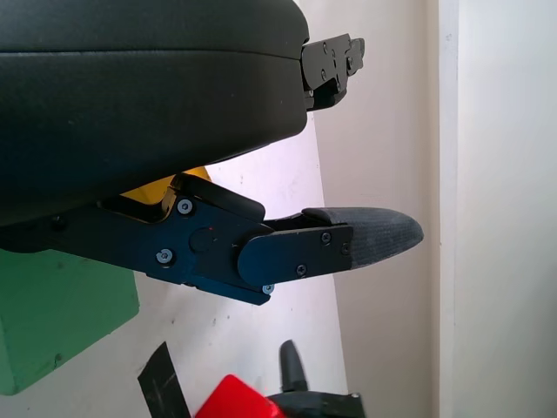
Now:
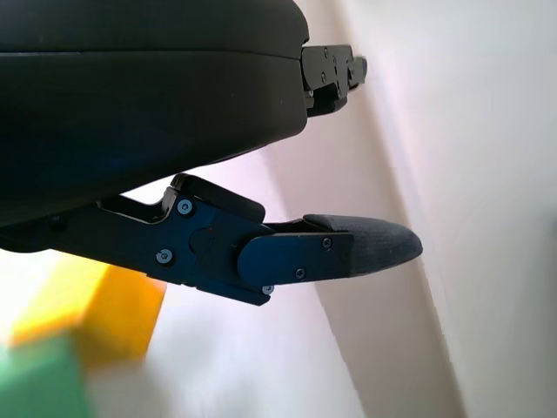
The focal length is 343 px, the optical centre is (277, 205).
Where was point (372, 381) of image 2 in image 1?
[356, 345]
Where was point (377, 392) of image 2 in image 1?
[357, 355]
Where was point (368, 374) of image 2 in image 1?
[354, 337]
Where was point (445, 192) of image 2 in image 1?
[486, 183]
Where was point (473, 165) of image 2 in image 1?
[524, 163]
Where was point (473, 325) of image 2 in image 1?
[469, 319]
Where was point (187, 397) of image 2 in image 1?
[201, 304]
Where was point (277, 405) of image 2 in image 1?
[272, 338]
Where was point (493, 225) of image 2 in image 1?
[523, 230]
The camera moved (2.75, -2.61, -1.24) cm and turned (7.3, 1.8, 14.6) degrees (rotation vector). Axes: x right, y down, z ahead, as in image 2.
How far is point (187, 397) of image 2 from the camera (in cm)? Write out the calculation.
In image 1: (201, 304)
Lens distortion: small
Without the rotation = (201, 304) rotated by (-7.3, -1.8, -14.6) degrees = (220, 372)
Disparity in x = 220 - 187 = 33 px
Pixels from centre = 220 - 277 = -57 px
Depth = (focal length * move right - pixels from centre * move ahead) / disparity = (343 * 2.75 - (-57) * (-1.24)) / 33 = (943.25 - 70.68) / 33 = 872.57 / 33 = 26.4 cm
